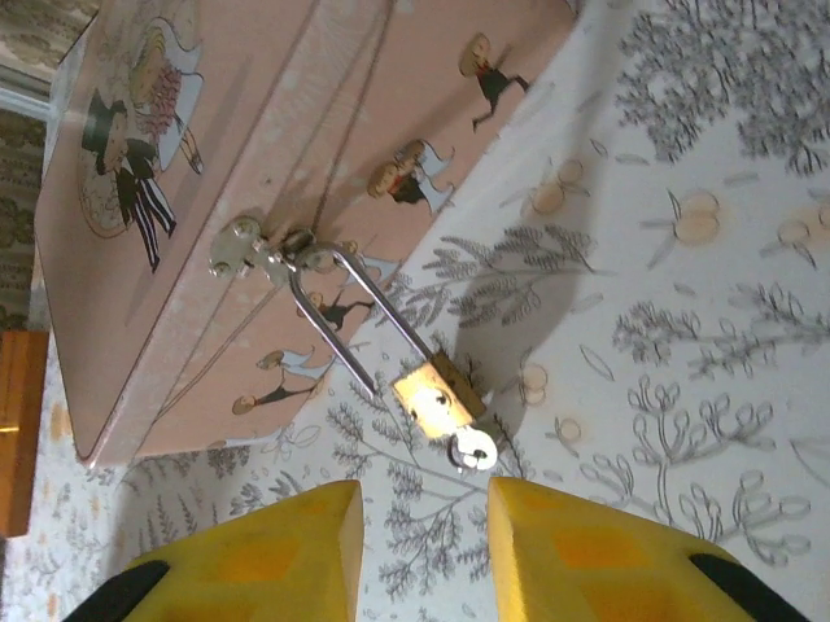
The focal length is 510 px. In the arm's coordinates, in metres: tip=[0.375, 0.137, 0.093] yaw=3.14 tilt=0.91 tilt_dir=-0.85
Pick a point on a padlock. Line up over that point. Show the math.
Padlock: at (435, 393)
Going straight down, the gripper lands at: (595, 463)
Gap right in the picture ≈ -0.044 m
Gap up in the picture ≈ 0.023 m
Picture right, in the arm's axes = (cos(yaw), sin(yaw)) = (cos(3.14), sin(3.14)) = (-1.000, 0.002)
Picture up, in the arm's axes = (-sin(yaw), cos(yaw)) = (-0.002, -1.000)
Move = gap right × picture right + gap up × picture up = -0.044 × (-1.000, 0.002) + 0.023 × (-0.002, -1.000) = (0.044, -0.023) m
Goal = tip + move = (0.375, 0.137) + (0.044, -0.023) = (0.419, 0.114) m
Distance to move = √(0.044² + (-0.023)²) = 0.050 m
Lined up before the move (within 0.02 m)? 0.050 ≥ 0.02, so no
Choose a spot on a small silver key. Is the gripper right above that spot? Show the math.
Small silver key: at (474, 449)
Going straight down, the gripper lands at: (595, 463)
Gap right in the picture ≈ -0.042 m
Gap up in the picture ≈ 0.004 m
Picture right, in the arm's axes = (cos(yaw), sin(yaw)) = (cos(3.14), sin(3.14)) = (-1.000, 0.002)
Picture up, in the arm's axes = (-sin(yaw), cos(yaw)) = (-0.002, -1.000)
Move = gap right × picture right + gap up × picture up = -0.042 × (-1.000, 0.002) + 0.004 × (-0.002, -1.000) = (0.042, -0.004) m
Goal = tip + move = (0.375, 0.137) + (0.042, -0.004) = (0.417, 0.133) m
Distance to move = √(0.042² + (-0.004)²) = 0.042 m
Lined up (within 0.02 m)? 0.042 ≥ 0.02, so no
